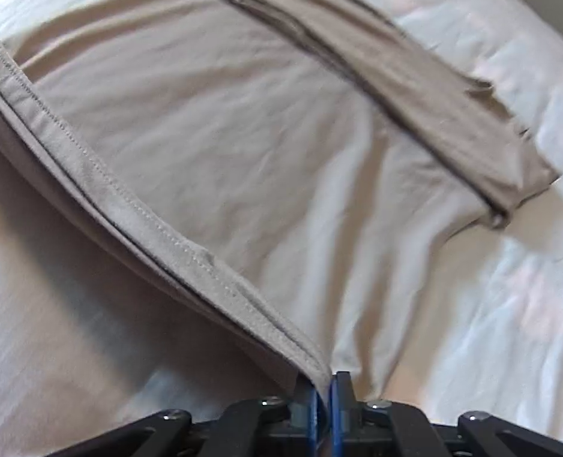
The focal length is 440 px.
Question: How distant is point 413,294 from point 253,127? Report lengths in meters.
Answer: Estimated: 0.16 m.

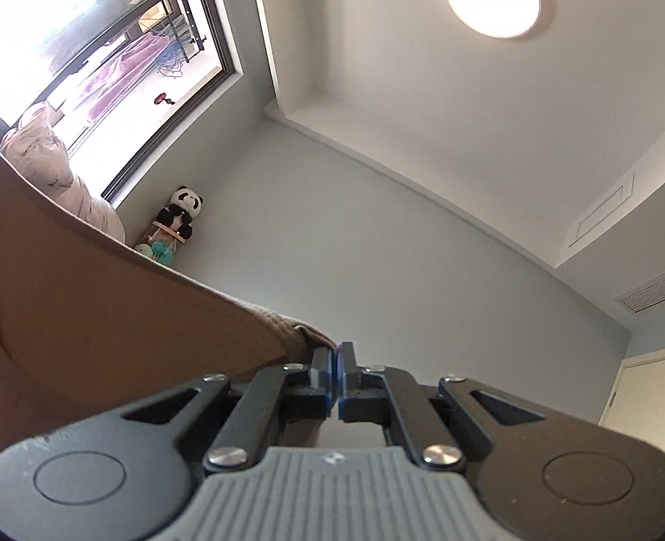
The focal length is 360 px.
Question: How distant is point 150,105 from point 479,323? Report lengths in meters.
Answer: Estimated: 3.06 m.

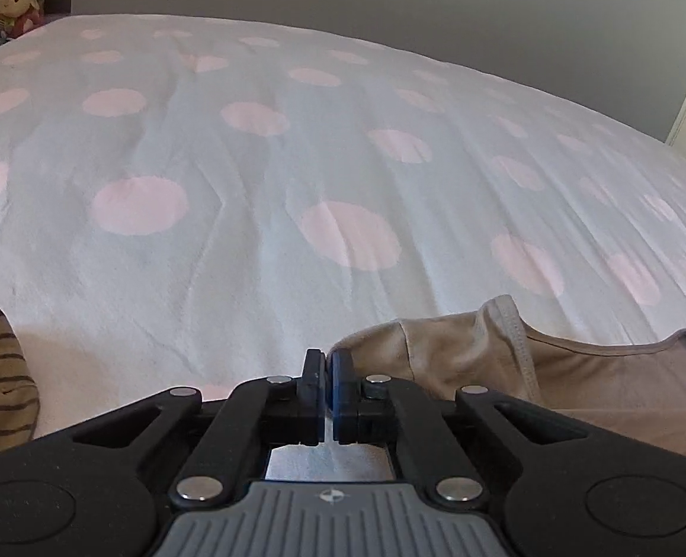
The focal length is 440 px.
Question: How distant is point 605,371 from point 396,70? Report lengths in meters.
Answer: Estimated: 0.60 m.

